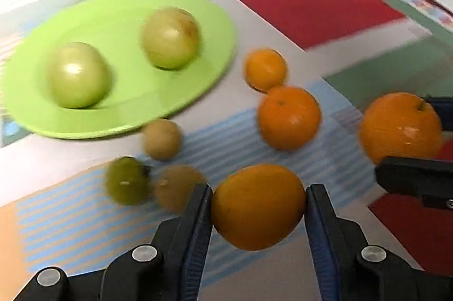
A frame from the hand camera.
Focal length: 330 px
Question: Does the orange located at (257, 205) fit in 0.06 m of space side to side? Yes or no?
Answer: yes

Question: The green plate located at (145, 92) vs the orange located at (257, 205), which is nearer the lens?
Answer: the orange

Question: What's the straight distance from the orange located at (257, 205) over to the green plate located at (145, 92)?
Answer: 0.168 m

